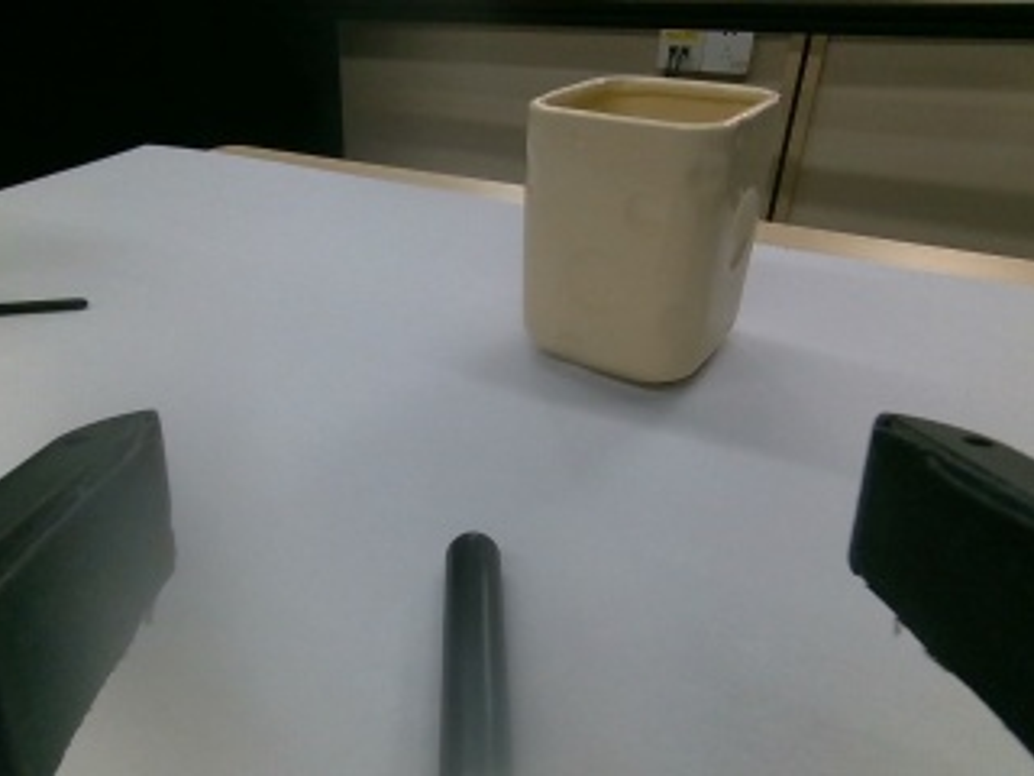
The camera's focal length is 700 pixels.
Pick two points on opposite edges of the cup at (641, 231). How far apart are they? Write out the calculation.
Real size ≈ 13.5 cm
Opposite edges: (627, 380), (656, 78)
Apparent size = √((656 − 627)² + (380 − 78)²) = 303 px
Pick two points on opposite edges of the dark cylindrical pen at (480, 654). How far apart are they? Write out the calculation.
Real size ≈ 1.5 cm
Opposite edges: (444, 654), (502, 654)
Apparent size = 502 − 444 = 58 px
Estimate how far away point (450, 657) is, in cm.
17.8
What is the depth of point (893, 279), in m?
0.379
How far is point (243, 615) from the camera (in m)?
0.206
